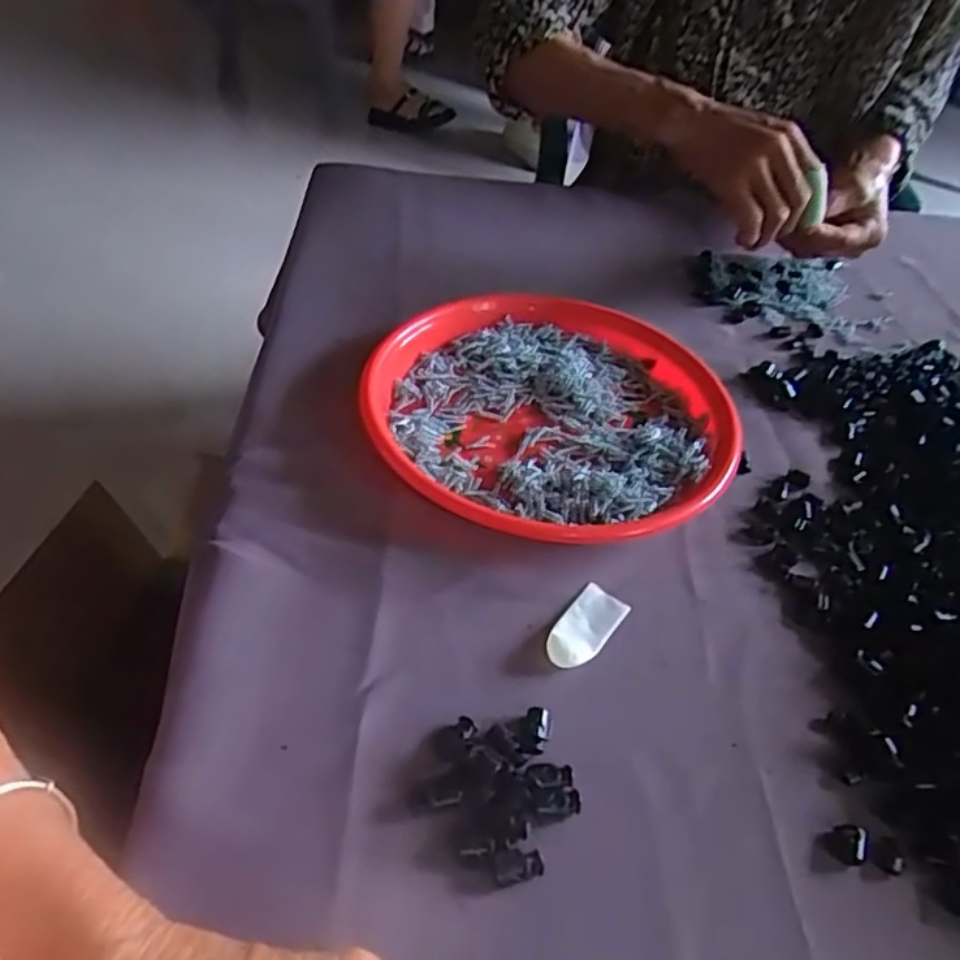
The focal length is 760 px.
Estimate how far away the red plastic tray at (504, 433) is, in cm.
50.2
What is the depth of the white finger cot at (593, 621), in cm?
39.6
